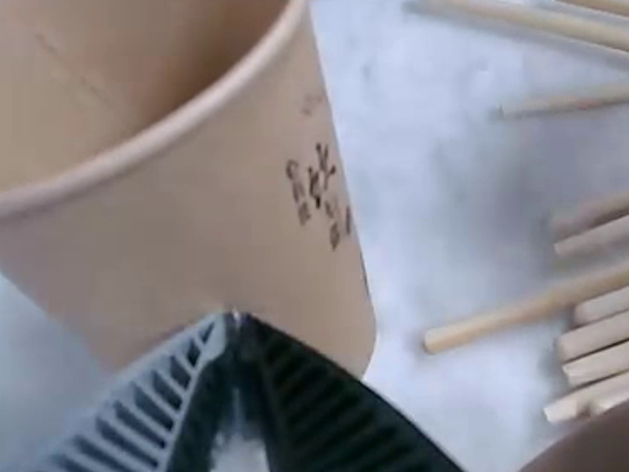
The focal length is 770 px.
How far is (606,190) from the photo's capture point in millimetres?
170

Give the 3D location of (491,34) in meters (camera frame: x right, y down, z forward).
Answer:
(0.042, -0.048, 0.183)

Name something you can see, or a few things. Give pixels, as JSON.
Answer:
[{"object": "upright cup", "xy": [129, 124]}]

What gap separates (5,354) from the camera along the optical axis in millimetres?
174

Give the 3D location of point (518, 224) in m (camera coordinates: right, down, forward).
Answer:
(0.044, -0.003, 0.170)

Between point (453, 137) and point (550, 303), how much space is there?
0.042 m

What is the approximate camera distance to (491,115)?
17.8 centimetres

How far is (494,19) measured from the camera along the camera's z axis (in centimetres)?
18.4

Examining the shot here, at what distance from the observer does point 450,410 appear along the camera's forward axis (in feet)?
0.530

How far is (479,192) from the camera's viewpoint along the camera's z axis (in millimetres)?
173

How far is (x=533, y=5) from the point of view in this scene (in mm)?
185

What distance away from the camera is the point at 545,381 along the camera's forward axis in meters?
0.161

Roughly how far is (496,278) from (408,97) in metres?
0.047

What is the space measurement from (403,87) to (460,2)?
0.025 meters
